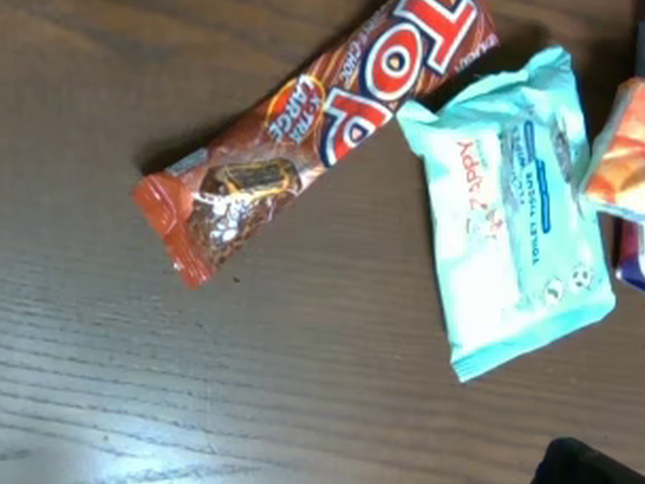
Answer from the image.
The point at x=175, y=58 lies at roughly 0.288 meters from the camera.
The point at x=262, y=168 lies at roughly 0.282 meters from the camera.
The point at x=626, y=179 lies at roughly 0.290 meters from the camera.
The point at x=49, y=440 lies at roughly 0.298 meters from the camera.
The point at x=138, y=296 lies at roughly 0.299 meters from the camera.
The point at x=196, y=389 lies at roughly 0.313 meters from the camera.
